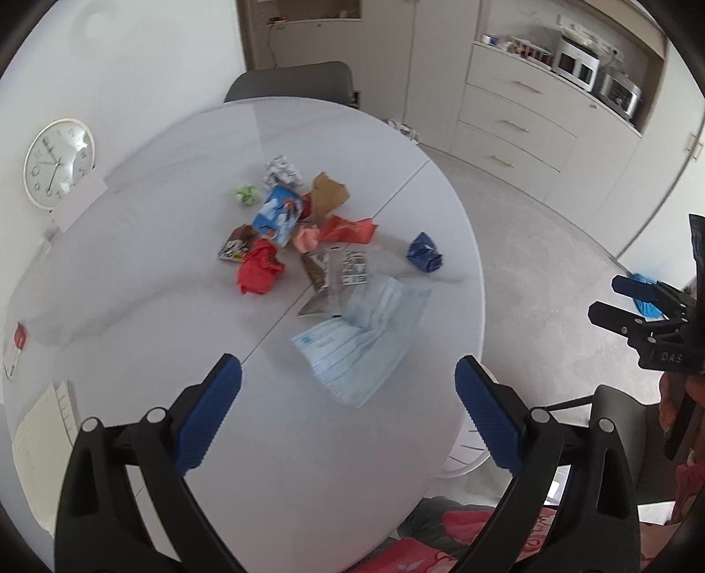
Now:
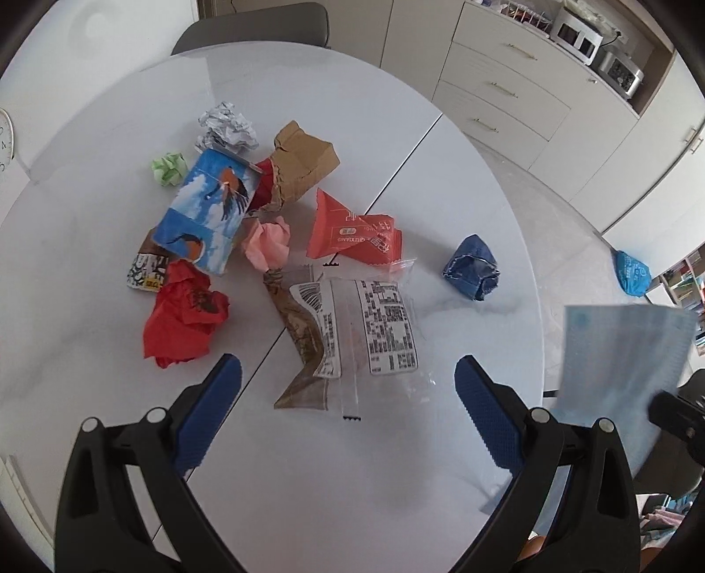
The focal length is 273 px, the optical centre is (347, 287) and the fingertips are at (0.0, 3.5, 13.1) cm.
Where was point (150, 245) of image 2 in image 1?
[239, 234]
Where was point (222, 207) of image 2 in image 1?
[285, 216]
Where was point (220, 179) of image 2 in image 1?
[284, 201]
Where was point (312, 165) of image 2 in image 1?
[332, 197]
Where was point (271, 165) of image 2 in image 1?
[310, 196]
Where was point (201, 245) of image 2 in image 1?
[275, 232]
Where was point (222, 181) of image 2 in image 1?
[285, 202]
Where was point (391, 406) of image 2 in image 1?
[357, 311]
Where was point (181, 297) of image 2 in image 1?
[261, 256]
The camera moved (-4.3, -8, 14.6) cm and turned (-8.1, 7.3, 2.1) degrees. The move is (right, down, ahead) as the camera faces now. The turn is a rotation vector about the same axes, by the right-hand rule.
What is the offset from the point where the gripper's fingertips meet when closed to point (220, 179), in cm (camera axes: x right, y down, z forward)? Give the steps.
Same point in image 1: (284, 201)
Lens distortion: too large to triangulate
Depth ≈ 15.2 cm
Right of the camera ≈ -8.2 cm
Down from the camera ≈ -7.0 cm
From the fingertips = (right, down, depth) - fingertips = (-8.2, -7.0, 15.2) - (0.0, 3.5, 13.1) = (-8.2, -10.5, 2.1) cm
If I closed now, would that point be between the fingertips? no
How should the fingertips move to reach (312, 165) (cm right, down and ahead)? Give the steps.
Same point in image 1: (332, 197)
Lens distortion: too large to triangulate
Depth ≈ 18.4 cm
Right of the camera ≈ -2.6 cm
Down from the camera ≈ -8.9 cm
From the fingertips = (right, down, depth) - fingertips = (-2.6, -8.9, 18.4) - (0.0, 3.5, 13.1) = (-2.6, -12.4, 5.3) cm
If I closed now, would that point be between the fingertips? no
